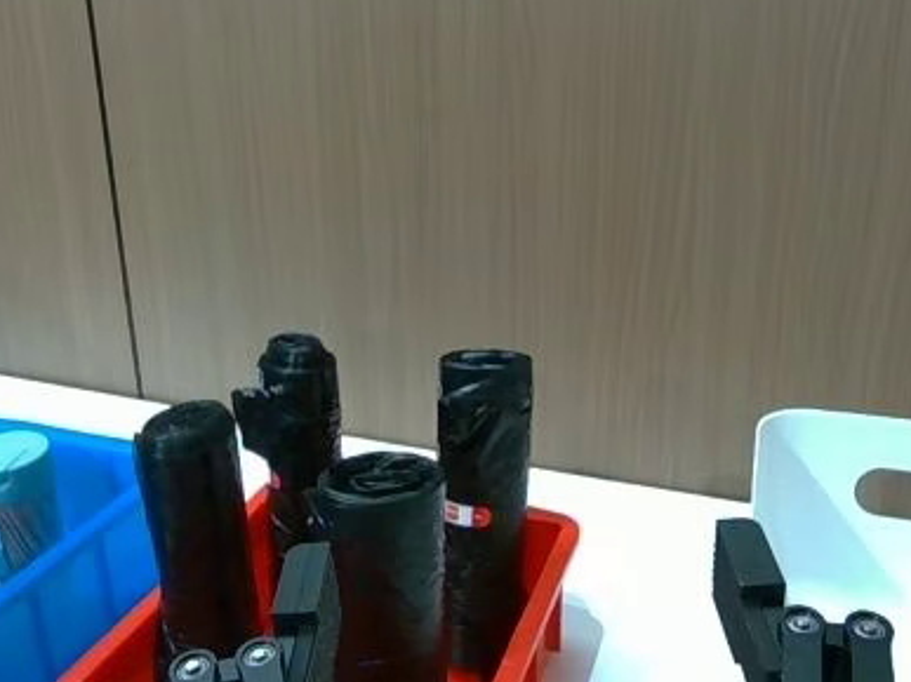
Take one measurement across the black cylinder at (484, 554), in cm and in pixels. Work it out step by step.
True size: about 16.2 cm
Opposite edges: (484, 351), (484, 673)
Apparent size = 673 - 351 = 322 px
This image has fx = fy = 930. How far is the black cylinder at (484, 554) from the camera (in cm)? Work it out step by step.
Distance from the camera = focal length * true size / apparent size = 930 * 16.2 / 322 = 46.8 cm
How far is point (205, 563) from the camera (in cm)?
38.0
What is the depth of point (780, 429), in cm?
49.5
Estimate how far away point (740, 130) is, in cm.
55.4
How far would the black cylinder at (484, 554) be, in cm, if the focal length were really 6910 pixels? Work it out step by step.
Distance from the camera = focal length * true size / apparent size = 6910 * 16.2 / 322 = 347.6 cm
